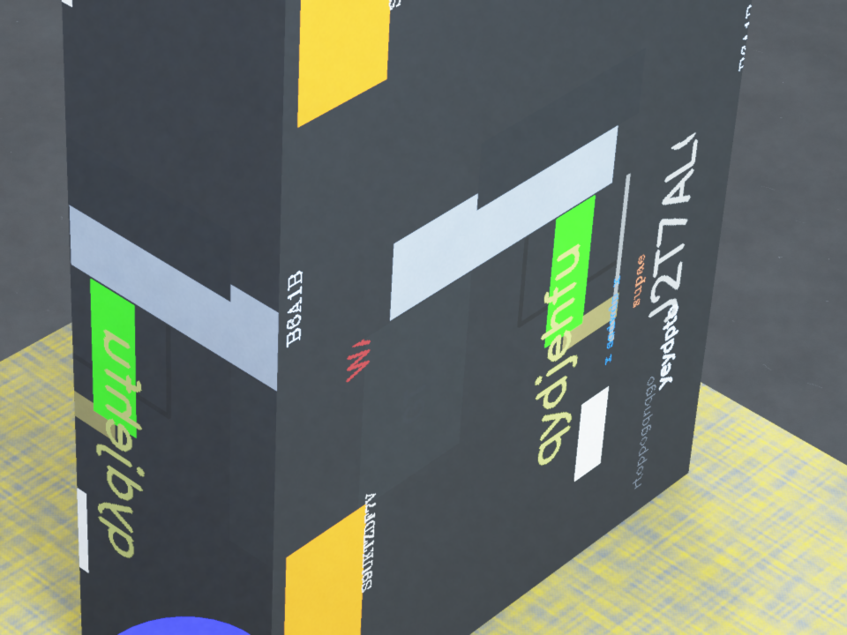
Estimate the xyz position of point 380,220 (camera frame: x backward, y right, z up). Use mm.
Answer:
(-562, -8, 19)

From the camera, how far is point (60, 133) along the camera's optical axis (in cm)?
236.4

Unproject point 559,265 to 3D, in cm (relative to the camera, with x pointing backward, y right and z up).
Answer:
(-62.4, 2.9, 1.1)

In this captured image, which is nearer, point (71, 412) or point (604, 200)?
point (604, 200)

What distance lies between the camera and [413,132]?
0.558 metres

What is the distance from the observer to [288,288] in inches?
21.60

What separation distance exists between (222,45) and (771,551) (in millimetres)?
234

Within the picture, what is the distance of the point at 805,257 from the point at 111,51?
1.761 meters

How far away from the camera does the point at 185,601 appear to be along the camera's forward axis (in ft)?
2.024

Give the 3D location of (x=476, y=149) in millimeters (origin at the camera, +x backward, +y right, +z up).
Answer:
(-578, 11, 34)

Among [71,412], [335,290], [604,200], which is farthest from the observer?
[71,412]

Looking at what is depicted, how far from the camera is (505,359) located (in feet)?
2.045

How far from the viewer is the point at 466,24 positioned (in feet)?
1.821

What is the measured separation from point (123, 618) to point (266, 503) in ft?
0.241

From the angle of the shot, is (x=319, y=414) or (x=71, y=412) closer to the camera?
(x=319, y=414)

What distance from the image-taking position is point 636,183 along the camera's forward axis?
63.3 cm

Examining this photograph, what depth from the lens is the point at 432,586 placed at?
0.643 metres

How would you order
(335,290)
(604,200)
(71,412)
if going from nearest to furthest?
(335,290)
(604,200)
(71,412)

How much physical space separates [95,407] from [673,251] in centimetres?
14.1

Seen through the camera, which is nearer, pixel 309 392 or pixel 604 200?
pixel 309 392

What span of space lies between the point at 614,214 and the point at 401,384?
0.069 metres

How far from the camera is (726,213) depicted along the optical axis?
7.604 feet

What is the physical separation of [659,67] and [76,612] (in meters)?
0.186
